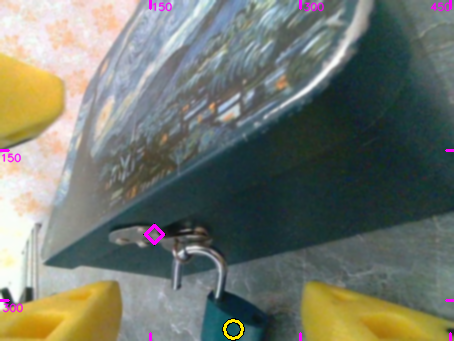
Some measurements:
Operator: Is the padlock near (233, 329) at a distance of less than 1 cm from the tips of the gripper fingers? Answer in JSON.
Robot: {"value": false}
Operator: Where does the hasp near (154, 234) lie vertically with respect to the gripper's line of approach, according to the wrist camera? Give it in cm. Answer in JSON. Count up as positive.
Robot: {"up_cm": 1.5}
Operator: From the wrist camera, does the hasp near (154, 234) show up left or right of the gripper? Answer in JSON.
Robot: {"value": "left"}
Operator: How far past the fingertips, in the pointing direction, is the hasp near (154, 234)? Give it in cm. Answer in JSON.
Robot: {"value_cm": 1.1}
